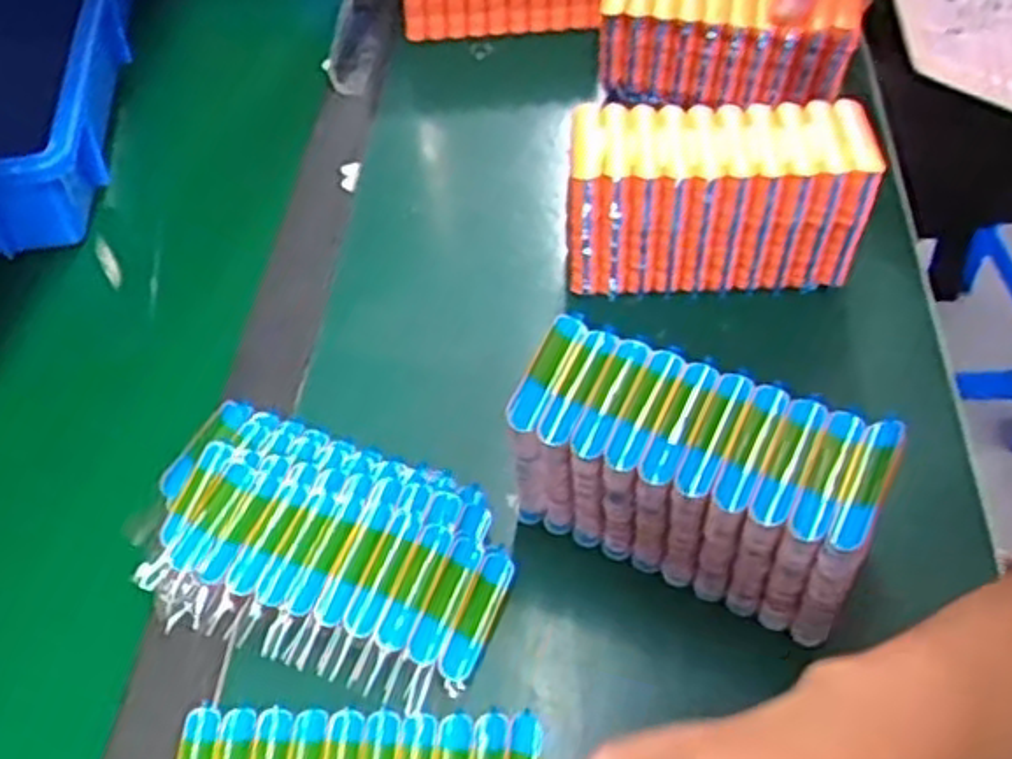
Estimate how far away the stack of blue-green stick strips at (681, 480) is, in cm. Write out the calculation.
Edges: (505, 409), (872, 541)
Actual size ≈ 17.6 cm
Apparent size = √((872 - 505)² + (541 - 409)²) = 390 px
Focal length ≈ 1030 px
Depth = focal length · actual size / apparent size = 1030 · 17.6 / 390 = 46.5 cm
